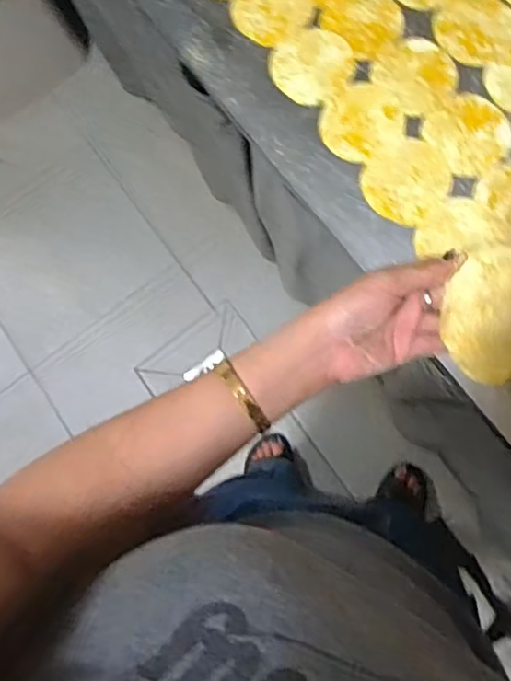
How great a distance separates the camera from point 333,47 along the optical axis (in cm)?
57.2

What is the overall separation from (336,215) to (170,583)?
394 mm

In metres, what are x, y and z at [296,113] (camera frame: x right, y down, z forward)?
(0.040, -0.225, 0.568)

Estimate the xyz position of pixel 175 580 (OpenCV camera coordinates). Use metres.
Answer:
(-0.025, 0.076, 0.226)

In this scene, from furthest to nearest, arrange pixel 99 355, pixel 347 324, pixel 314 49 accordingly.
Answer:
pixel 99 355 → pixel 314 49 → pixel 347 324

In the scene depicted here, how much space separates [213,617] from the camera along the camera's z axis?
0.214 meters

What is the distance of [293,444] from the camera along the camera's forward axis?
1336 millimetres

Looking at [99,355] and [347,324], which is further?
[99,355]

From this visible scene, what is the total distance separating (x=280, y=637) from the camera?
21.5 centimetres

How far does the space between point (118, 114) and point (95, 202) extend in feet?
0.715

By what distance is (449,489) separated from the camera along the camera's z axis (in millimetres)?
1253

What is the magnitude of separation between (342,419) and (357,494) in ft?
0.487

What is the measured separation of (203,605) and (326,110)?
18.57 inches

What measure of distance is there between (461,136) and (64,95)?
3.861 ft

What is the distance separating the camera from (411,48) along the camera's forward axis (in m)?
0.557

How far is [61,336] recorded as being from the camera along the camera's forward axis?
1.444 metres

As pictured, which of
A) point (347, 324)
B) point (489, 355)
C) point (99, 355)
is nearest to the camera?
point (347, 324)

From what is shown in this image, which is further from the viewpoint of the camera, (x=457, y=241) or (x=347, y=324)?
(x=457, y=241)

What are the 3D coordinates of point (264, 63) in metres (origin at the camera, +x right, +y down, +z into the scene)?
(0.008, -0.284, 0.581)

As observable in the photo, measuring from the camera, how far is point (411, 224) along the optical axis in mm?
541

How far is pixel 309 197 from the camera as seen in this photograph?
0.559m

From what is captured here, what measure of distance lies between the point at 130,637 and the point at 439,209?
441mm

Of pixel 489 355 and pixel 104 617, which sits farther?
pixel 489 355
